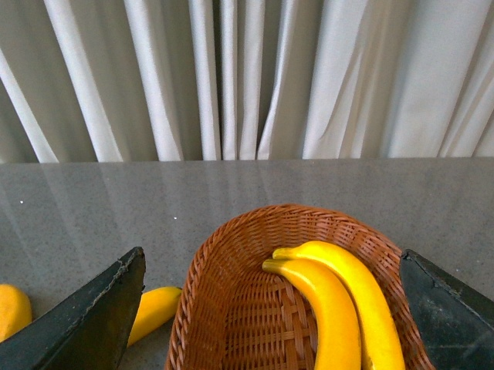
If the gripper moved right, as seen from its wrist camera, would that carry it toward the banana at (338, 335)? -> yes
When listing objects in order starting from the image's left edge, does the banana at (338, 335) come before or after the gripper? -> after
